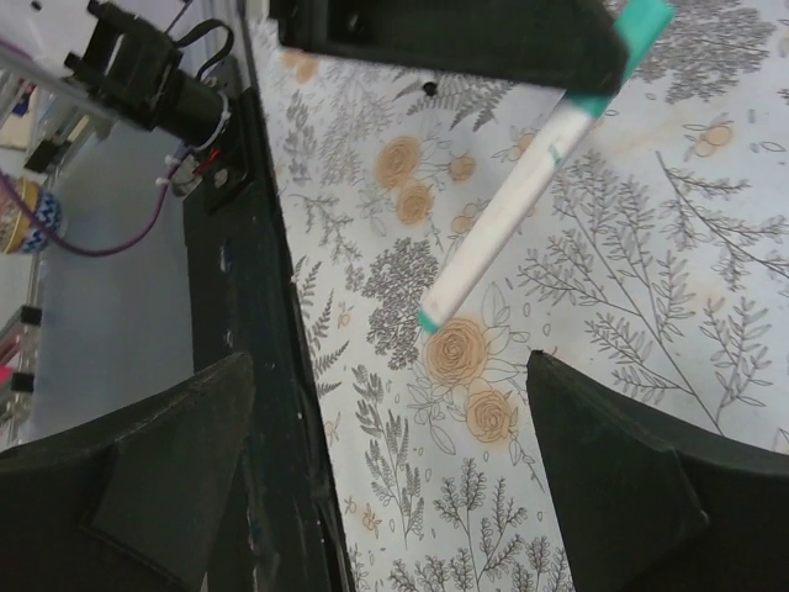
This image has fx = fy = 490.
Estimate how far from the lens the white pen at pixel (642, 21) is. Answer: 11.7 centimetres.
Please report the left/right offset of the white pen at pixel (642, 21) from the gripper. Answer: Right 6.2 centimetres.
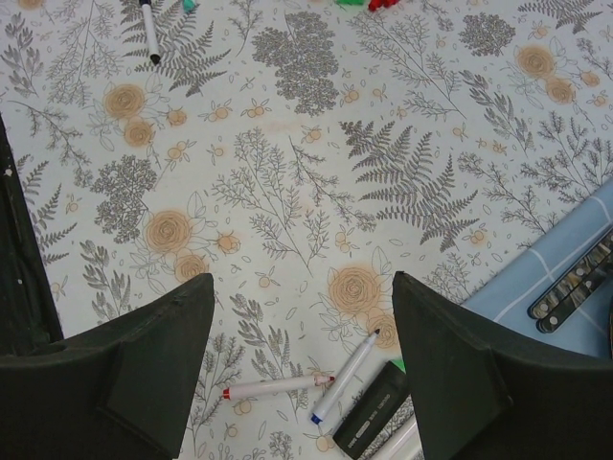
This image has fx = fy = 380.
Estimate how far from the lens the white pen at pixel (327, 402) is. Answer: 28.9 centimetres.
Please report the left/right offset of the white pen at pixel (327, 402) from the gripper. Answer: Right 1.7 centimetres.
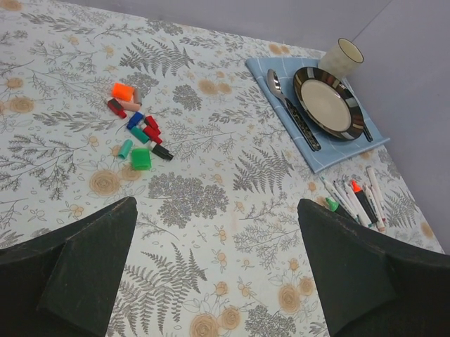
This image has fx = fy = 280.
Estimate how far from the lens the small green cap at pixel (141, 161) is. Answer: 40.7 centimetres.
Please report the left/right offset of the small green cap at pixel (141, 161) from the gripper. Answer: Left 11.5 centimetres.
